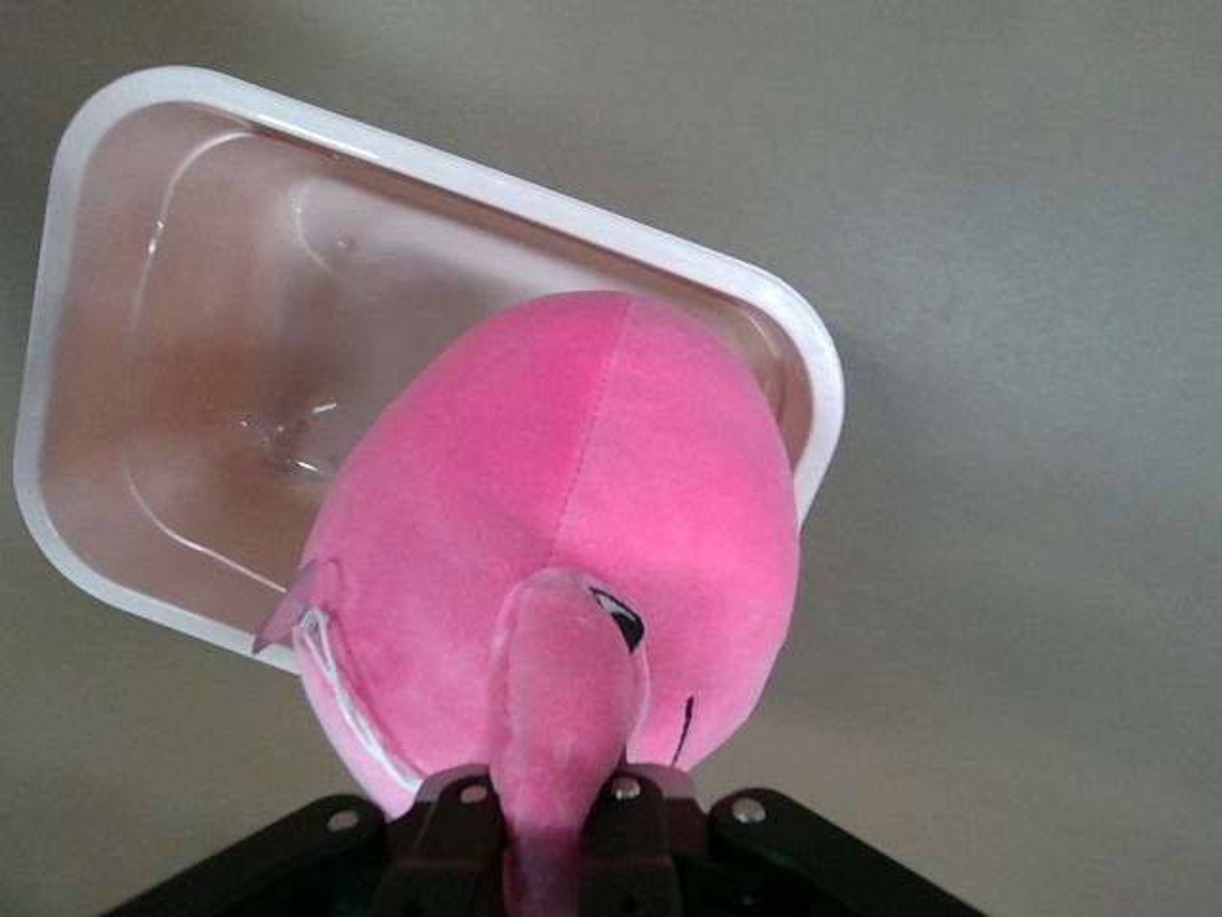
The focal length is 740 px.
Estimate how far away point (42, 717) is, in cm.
52.2
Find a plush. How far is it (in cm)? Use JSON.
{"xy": [541, 593], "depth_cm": 14.6}
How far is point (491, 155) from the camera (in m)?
0.412
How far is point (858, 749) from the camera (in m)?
0.492
